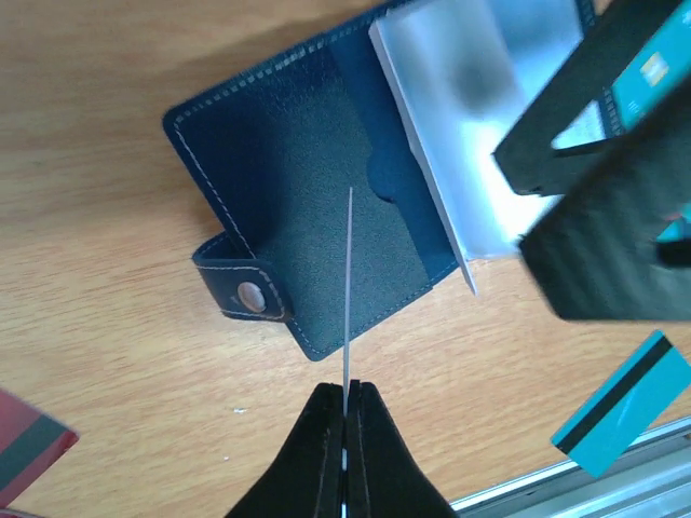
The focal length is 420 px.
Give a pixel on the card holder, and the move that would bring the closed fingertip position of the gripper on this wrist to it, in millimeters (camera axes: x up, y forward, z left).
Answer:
[292, 163], offset (65, 46, 17)

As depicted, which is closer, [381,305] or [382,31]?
[382,31]

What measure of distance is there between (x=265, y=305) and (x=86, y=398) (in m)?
0.096

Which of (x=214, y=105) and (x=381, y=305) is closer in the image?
(x=214, y=105)

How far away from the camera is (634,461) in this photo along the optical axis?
0.866 ft

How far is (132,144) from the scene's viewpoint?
0.138 m

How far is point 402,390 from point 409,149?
0.110m

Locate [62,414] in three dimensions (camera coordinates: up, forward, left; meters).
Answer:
(-0.061, 0.161, 0.108)

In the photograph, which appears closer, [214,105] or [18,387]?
[214,105]

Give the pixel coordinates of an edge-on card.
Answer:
(348, 291)

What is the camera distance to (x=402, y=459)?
0.204 ft

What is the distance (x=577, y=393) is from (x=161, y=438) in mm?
209

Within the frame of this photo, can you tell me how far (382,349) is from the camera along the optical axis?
0.613 feet

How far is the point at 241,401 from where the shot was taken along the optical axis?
17.8 centimetres

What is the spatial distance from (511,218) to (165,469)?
177 mm

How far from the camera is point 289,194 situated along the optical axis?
145 mm

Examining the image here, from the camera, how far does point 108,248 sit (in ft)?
0.480

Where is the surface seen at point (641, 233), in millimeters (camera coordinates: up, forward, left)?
(3, 54, -38)

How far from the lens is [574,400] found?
0.228 meters
